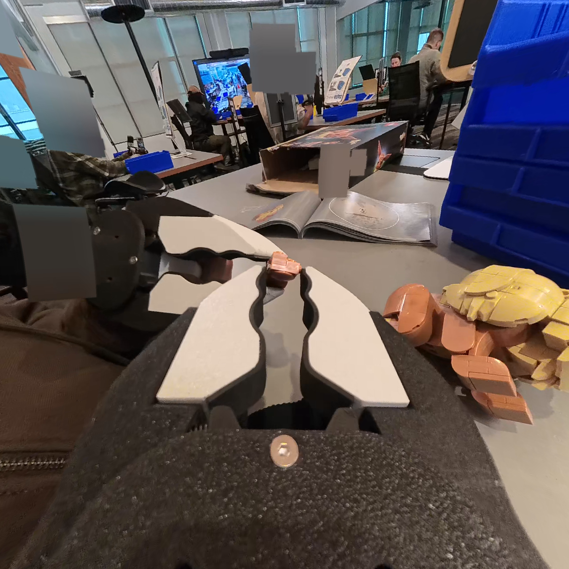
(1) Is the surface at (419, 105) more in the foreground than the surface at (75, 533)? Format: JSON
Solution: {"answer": false}
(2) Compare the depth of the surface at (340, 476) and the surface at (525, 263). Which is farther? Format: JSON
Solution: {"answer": "surface at (525, 263)"}
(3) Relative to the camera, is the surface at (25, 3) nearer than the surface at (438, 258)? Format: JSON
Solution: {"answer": false}
